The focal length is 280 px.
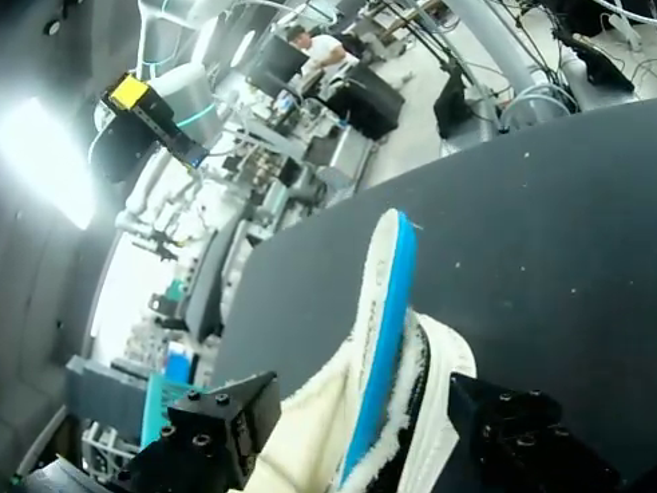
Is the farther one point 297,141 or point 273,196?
point 273,196

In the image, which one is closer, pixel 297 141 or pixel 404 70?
pixel 297 141

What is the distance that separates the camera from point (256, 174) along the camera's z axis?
12.164 feet

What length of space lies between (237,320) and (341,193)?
1606 millimetres

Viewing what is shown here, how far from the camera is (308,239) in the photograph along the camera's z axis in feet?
1.42

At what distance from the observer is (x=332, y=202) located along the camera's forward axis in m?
2.12

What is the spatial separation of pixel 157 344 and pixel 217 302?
4.16 metres

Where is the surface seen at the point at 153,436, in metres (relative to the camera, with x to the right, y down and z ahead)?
(-0.228, 0.220, 0.241)

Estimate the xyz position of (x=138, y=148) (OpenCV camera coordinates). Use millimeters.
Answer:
(-223, -120, 261)

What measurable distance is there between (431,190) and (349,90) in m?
1.95

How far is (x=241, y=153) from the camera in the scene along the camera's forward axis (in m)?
3.42

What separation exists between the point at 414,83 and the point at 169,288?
4.38 metres

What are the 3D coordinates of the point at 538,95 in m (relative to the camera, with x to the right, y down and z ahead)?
(0.607, -0.488, 0.592)

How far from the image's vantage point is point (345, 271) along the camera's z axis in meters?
0.30

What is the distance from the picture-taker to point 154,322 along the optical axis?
4136 mm

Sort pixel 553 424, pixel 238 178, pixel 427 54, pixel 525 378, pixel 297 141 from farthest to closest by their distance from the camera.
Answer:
pixel 238 178 > pixel 427 54 > pixel 297 141 > pixel 525 378 > pixel 553 424

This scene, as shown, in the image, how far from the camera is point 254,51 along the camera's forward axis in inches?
170.06

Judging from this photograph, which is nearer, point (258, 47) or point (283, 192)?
point (283, 192)

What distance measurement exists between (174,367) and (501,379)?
4.847 feet

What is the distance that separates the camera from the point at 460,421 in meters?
0.08

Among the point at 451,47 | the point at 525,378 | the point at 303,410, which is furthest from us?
the point at 451,47

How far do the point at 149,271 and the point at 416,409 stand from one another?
202.67 inches

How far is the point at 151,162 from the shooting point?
3.932ft
